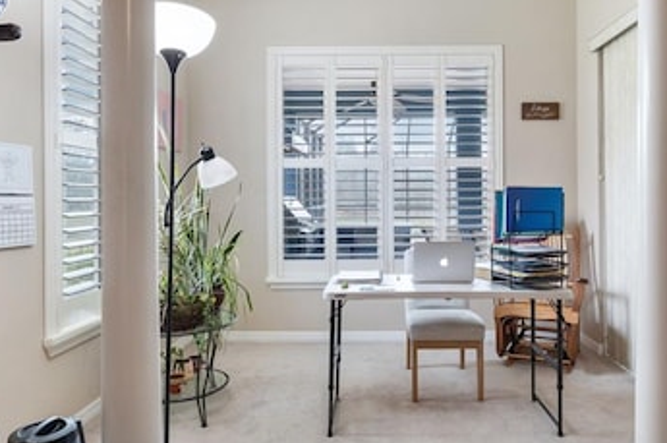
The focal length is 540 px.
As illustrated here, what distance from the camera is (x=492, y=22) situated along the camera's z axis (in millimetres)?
4259

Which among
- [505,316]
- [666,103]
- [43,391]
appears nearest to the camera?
[666,103]

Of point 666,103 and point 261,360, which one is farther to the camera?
point 261,360

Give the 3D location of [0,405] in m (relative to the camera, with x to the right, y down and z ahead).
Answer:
(-1.36, 0.75, 2.42)

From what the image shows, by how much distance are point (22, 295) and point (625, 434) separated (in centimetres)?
293

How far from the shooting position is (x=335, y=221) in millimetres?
4453

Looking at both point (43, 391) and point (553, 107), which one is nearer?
point (43, 391)

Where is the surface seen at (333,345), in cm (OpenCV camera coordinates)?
(1, 67, 302)

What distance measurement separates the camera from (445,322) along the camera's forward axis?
3088 mm

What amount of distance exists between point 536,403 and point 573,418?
248 millimetres

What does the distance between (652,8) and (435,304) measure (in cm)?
292

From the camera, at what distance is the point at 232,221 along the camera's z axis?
4474 millimetres

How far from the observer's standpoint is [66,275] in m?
2.84

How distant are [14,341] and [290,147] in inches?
97.6

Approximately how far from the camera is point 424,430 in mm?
2803

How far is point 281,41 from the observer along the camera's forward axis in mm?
4390

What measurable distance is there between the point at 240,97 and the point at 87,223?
182 centimetres

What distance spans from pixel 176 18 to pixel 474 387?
2.65 metres

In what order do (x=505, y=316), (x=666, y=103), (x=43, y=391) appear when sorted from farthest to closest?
(x=505, y=316)
(x=43, y=391)
(x=666, y=103)

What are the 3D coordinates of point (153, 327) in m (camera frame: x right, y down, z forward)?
(-0.49, 0.29, 1.58)

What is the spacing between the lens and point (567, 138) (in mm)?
4290

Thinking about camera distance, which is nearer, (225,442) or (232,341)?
(225,442)

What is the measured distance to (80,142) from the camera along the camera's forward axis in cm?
293
